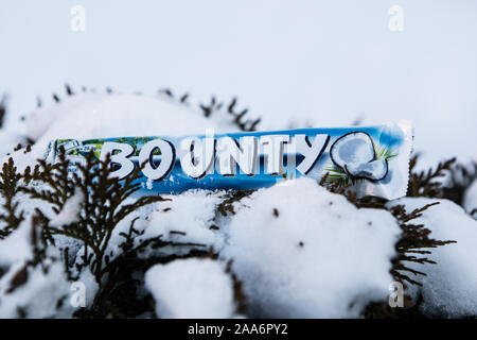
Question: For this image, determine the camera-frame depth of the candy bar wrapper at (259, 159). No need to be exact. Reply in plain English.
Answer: In camera coordinates, the candy bar wrapper at (259, 159) has a depth of 15cm.

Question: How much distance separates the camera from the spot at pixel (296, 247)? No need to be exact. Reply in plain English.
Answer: The distance from the camera to the spot at pixel (296, 247) is 10cm.

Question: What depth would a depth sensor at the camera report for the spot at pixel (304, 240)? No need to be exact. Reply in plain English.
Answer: The spot at pixel (304, 240) has a depth from the camera of 10cm.

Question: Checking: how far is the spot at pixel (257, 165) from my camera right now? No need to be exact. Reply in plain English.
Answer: Measured from the camera, the spot at pixel (257, 165) is 15cm away.

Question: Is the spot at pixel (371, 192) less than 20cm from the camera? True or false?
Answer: true

